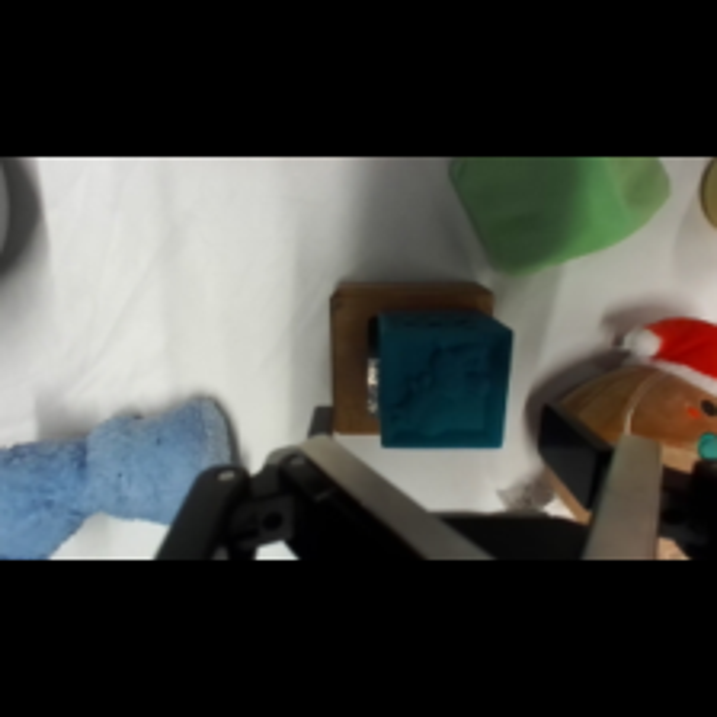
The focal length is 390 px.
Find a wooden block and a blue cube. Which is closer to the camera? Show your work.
Wooden block: pixel (353, 305), depth: about 21.1 cm
Blue cube: pixel (443, 376), depth: about 16.5 cm
Comparison: 16.5 < 21.1
Closer to the camera: blue cube
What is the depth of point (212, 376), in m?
0.264
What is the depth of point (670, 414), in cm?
20.2
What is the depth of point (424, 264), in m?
0.238
